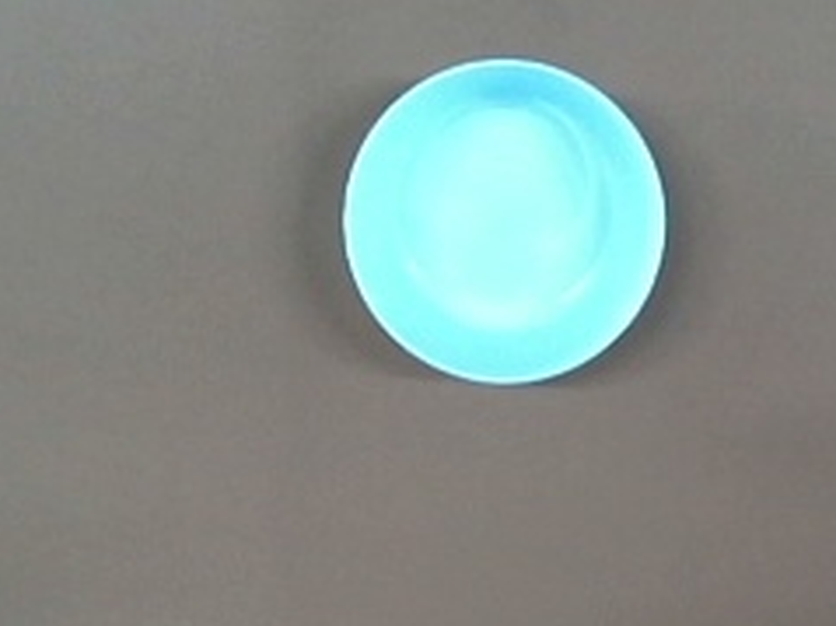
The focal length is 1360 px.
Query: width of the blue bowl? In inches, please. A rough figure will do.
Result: 5 inches.
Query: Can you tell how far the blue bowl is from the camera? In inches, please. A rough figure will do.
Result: 22 inches.
